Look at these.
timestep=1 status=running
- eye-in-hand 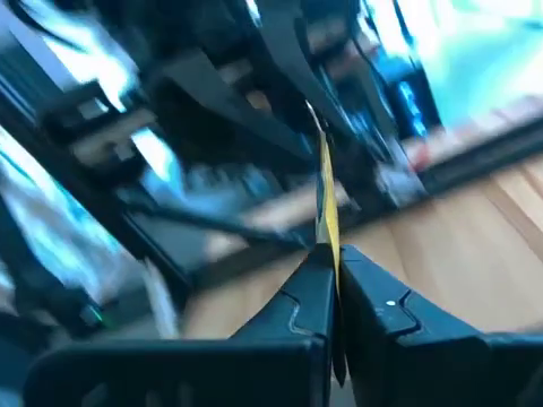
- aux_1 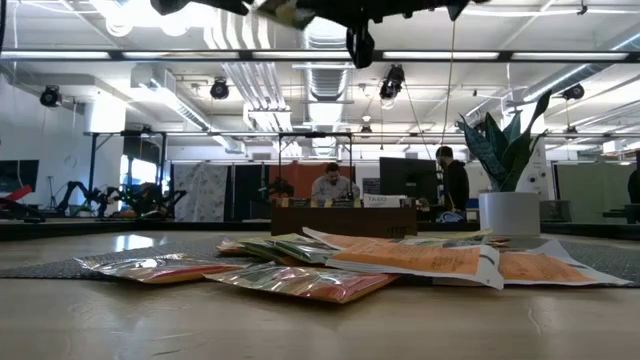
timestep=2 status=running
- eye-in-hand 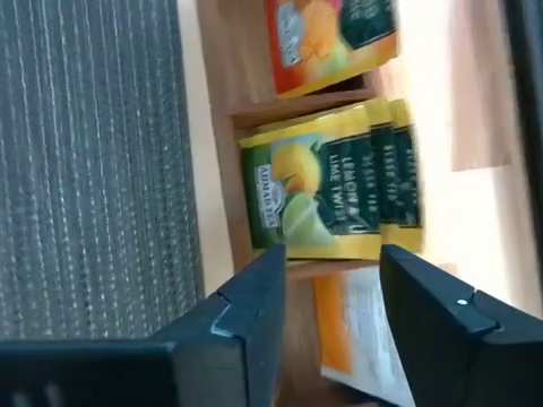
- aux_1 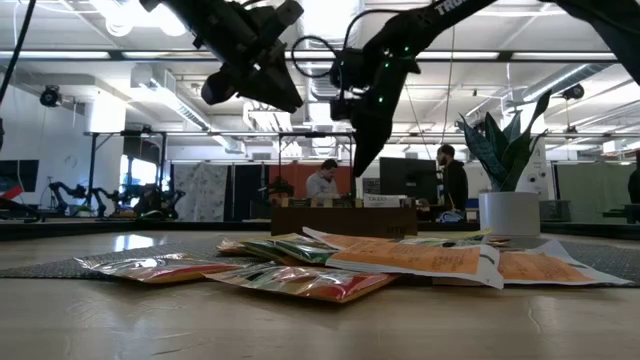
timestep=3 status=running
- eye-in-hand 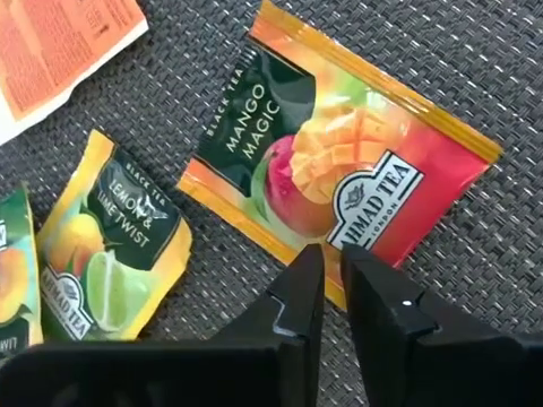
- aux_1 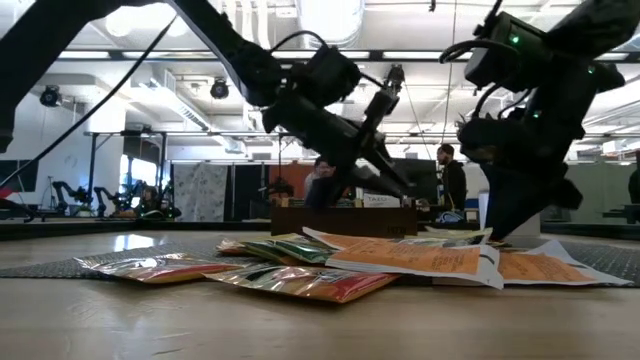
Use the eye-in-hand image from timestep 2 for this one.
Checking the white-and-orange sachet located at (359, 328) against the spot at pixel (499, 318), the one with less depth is the spot at pixel (499, 318).
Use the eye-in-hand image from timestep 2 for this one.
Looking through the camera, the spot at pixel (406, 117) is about one hundred fifty millimetres away.
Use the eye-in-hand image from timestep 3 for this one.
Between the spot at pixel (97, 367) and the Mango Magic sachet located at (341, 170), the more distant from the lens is the Mango Magic sachet located at (341, 170).
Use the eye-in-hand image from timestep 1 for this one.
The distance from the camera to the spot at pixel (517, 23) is two thousand eight hundred sixty-four millimetres.
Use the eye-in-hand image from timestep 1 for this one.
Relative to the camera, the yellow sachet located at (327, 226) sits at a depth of one hundred four millimetres.
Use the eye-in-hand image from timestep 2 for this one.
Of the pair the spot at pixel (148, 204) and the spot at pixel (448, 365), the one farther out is the spot at pixel (148, 204).
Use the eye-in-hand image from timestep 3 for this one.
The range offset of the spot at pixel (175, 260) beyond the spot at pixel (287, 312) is sixty-four millimetres.
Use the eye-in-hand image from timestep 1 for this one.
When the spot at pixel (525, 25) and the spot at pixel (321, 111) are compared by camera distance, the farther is the spot at pixel (525, 25).
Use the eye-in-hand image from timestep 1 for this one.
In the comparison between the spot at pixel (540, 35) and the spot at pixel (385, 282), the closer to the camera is the spot at pixel (385, 282).
